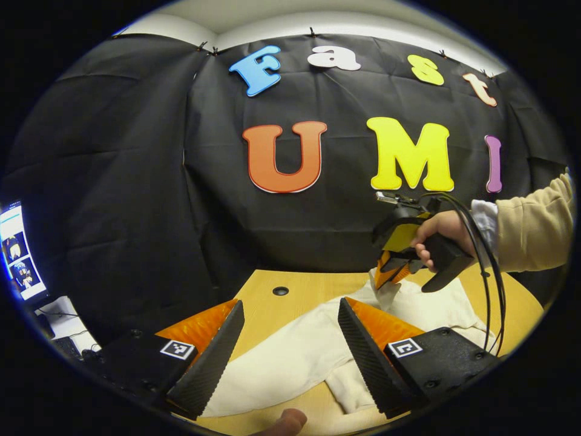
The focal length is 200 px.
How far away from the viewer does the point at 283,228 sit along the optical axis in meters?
0.706

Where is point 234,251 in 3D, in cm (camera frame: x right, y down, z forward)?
(-24.3, 16.4, 80.1)

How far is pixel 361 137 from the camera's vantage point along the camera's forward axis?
0.578m

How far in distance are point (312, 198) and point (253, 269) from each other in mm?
422

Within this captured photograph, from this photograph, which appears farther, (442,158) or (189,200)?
(189,200)

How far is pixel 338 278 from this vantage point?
0.645 meters

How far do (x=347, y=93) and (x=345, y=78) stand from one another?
0.305 ft

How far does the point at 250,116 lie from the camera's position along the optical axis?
0.664 meters

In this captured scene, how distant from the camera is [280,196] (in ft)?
2.273

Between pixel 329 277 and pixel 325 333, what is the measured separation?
0.321 m

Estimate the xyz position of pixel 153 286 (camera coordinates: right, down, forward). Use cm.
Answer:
(-54.7, 30.2, 58.2)

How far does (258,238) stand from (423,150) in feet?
2.368

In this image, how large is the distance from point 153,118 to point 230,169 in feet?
1.420

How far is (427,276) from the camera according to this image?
56.1 cm

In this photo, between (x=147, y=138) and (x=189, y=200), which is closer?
(x=147, y=138)

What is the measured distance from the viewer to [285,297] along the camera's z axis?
0.562 meters

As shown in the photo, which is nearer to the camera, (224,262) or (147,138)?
(147,138)

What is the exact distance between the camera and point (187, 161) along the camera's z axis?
2.286 feet

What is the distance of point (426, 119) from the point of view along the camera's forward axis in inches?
19.72

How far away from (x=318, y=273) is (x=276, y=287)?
0.180 m

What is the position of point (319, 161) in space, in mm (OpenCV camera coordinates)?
(101, -221, 639)
